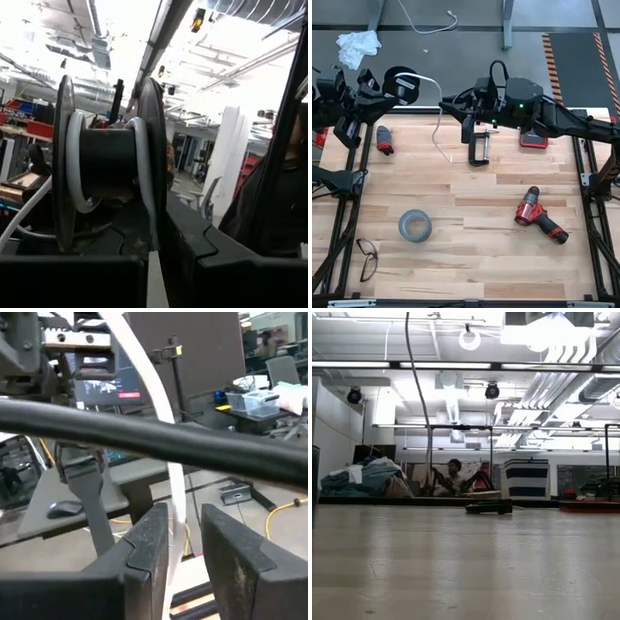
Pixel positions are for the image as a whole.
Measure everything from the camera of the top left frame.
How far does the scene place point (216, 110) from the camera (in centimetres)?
497.6

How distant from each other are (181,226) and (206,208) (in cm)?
360.9

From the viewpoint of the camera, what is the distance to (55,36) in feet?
15.39

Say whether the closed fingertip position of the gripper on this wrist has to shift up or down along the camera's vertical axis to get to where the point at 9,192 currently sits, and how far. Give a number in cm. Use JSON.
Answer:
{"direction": "down", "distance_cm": 30.4}

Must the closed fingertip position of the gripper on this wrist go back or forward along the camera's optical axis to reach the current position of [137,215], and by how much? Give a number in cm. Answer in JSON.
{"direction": "back", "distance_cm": 2.8}

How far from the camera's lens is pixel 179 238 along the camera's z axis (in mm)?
73

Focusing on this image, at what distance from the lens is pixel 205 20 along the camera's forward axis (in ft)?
11.30

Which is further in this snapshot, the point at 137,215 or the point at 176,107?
the point at 176,107

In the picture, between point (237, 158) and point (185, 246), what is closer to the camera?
point (185, 246)

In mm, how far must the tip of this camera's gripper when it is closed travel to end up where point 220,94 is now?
5064

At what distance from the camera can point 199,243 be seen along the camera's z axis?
67 mm

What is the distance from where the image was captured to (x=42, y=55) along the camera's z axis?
4.80m

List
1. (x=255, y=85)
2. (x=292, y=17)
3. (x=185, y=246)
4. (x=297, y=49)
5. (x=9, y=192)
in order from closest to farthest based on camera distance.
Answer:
(x=185, y=246) → (x=297, y=49) → (x=9, y=192) → (x=292, y=17) → (x=255, y=85)

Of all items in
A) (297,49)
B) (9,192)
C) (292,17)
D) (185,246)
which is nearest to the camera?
(185,246)

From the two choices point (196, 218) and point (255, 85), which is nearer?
point (196, 218)

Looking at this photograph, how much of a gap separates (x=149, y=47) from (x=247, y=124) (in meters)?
2.24

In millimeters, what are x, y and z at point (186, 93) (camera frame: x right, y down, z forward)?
(559, -1075, 5034)

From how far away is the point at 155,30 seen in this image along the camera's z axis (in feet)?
8.91

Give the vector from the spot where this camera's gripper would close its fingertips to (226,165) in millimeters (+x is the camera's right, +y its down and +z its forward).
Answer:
(1187, 175, 4623)

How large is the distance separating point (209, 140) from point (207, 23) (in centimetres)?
213.8

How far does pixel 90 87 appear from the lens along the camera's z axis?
503.7 cm

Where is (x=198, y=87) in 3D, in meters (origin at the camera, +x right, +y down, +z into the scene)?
(0.774, -1.161, 4.964)

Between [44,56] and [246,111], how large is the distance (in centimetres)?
364.8

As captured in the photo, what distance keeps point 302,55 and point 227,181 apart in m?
4.17

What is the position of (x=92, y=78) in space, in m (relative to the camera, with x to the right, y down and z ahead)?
(-1.146, -1.373, 5.010)

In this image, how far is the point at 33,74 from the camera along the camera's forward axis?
15.986 ft

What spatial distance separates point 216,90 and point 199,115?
508 mm
